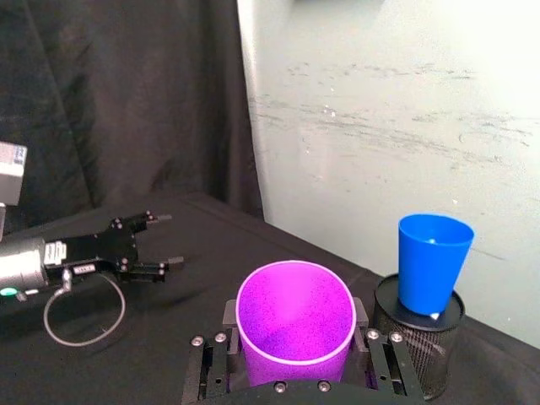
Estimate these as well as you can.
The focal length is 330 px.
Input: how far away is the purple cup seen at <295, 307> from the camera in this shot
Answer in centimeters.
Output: 16.9 cm
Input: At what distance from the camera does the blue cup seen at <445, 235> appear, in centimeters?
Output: 32.1 cm
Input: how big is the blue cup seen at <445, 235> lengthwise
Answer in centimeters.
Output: 9.3 cm
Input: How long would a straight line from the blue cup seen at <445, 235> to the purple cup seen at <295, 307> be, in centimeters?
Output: 22.0 cm
